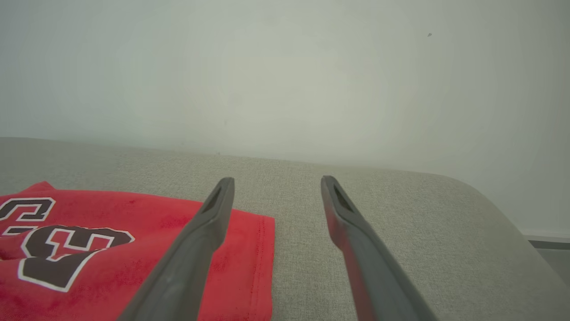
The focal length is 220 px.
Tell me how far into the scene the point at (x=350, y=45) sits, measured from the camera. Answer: 38.4 cm
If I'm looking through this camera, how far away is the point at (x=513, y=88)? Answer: 39.0 cm
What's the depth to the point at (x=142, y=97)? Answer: 47.1 cm
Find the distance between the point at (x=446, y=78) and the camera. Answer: 39.5 cm
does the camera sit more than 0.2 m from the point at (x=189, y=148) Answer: yes
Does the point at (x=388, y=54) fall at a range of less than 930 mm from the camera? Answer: yes
